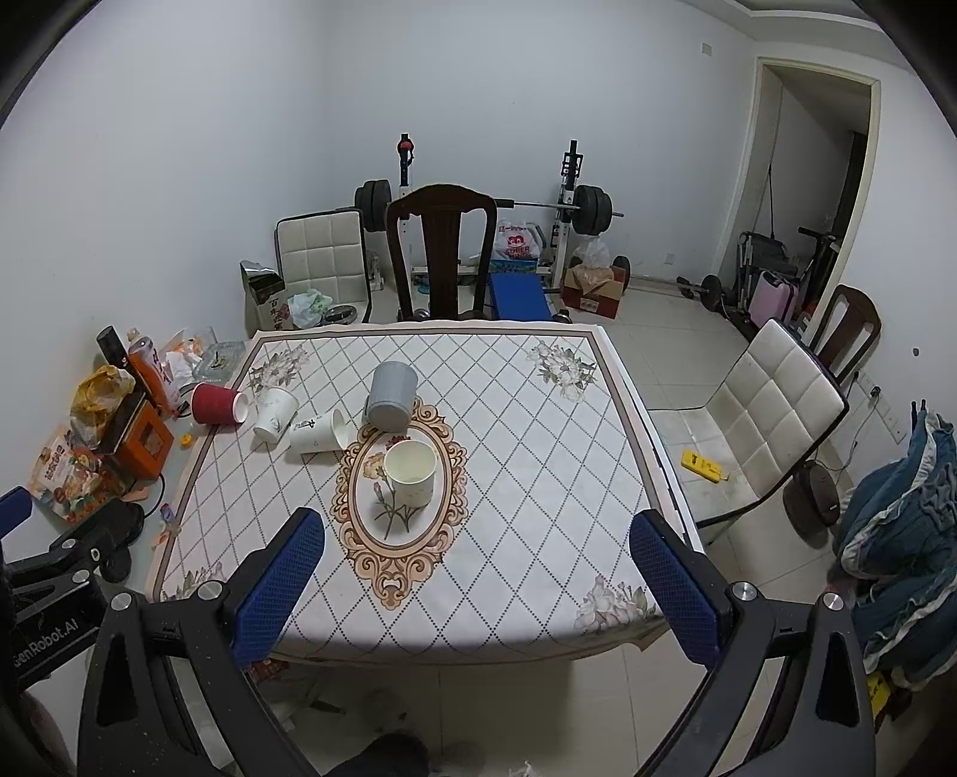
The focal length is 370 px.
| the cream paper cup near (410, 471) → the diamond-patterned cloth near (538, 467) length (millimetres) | 225 |
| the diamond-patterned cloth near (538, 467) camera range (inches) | 24.0 |
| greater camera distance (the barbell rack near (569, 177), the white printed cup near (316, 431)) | barbell rack |
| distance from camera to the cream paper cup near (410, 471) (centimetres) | 49.7 |
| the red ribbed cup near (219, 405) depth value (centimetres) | 60.1 |
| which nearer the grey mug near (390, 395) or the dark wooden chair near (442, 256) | grey mug |
